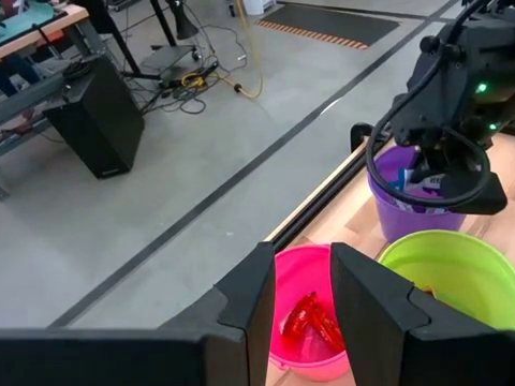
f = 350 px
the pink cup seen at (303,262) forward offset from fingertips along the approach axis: 0.301 m
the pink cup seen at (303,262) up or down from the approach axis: down
